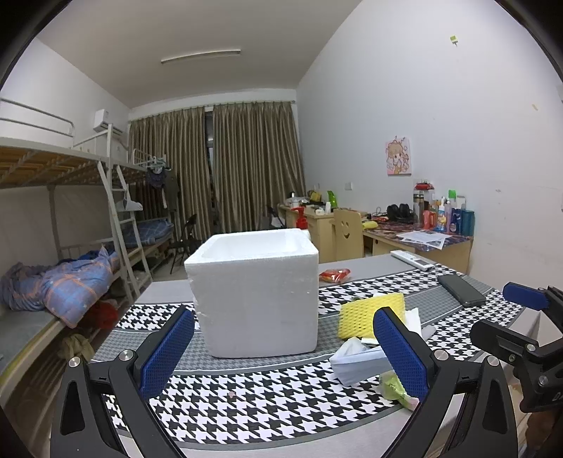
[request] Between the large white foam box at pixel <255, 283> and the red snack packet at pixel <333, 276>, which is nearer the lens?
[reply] large white foam box
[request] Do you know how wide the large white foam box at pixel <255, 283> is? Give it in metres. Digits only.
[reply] 0.164
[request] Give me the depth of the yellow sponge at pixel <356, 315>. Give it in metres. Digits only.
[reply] 0.323
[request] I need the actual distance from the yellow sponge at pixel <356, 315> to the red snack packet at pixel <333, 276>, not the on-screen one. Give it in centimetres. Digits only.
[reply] 22.8
